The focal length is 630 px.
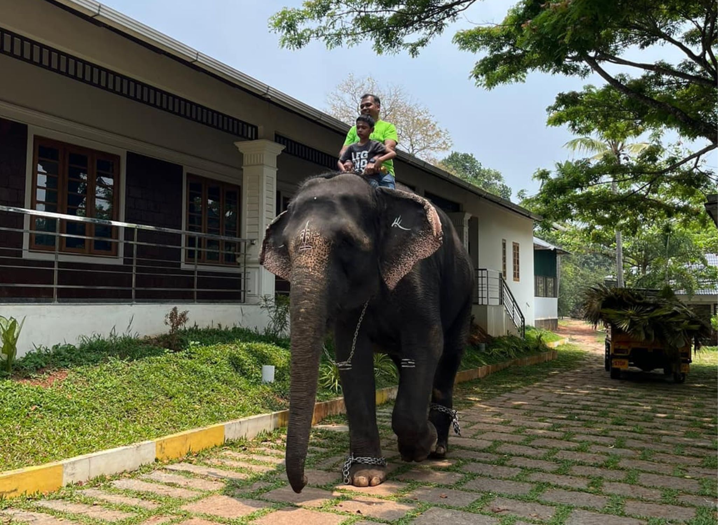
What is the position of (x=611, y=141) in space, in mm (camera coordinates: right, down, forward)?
(11084, -5307, 27656)

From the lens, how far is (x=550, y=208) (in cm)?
1540

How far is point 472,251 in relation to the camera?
69.1ft

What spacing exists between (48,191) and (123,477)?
6.45m

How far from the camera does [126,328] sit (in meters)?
8.42

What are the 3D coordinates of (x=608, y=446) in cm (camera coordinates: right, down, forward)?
(254, 186, 638)

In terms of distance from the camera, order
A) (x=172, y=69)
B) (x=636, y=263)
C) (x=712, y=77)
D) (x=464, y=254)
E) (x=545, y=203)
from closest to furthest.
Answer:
(x=464, y=254)
(x=172, y=69)
(x=712, y=77)
(x=545, y=203)
(x=636, y=263)

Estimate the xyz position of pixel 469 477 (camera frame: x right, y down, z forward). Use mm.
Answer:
(894, 1744, 5086)

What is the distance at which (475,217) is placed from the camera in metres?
21.0

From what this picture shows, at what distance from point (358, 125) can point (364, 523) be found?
3.32 meters

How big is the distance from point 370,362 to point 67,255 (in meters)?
6.84

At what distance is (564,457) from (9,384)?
522 cm

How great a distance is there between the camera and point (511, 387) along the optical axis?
1092 centimetres

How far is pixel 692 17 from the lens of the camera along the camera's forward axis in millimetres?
10836

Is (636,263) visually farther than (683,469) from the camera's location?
Yes

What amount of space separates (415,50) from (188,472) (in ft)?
30.5

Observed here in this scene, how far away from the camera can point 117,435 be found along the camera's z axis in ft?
17.9

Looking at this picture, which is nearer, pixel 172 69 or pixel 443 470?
pixel 443 470

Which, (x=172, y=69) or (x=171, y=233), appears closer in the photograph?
(x=172, y=69)

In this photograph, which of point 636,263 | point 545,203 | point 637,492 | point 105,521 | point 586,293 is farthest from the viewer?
point 636,263

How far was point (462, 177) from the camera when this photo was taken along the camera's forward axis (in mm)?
65438

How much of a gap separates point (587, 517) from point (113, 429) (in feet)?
13.0

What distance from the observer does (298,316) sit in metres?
3.92
